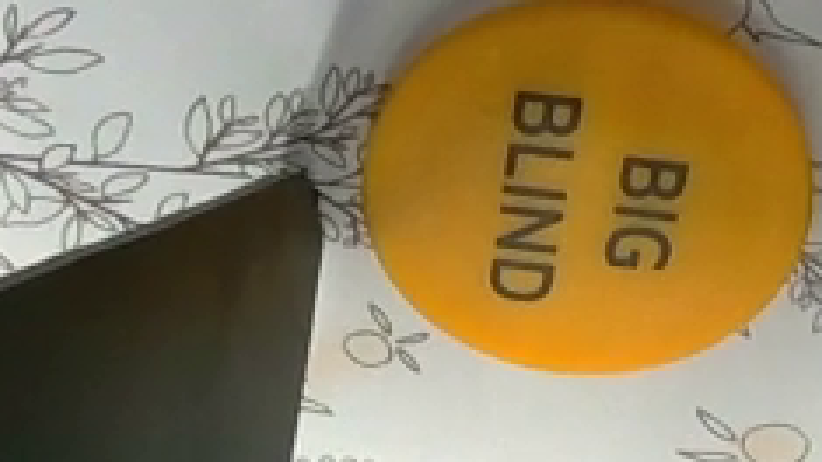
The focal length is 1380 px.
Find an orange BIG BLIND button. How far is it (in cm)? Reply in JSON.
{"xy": [589, 173], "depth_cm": 14.6}
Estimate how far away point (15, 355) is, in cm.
8.9
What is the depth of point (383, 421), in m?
0.170
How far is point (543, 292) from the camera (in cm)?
15.4
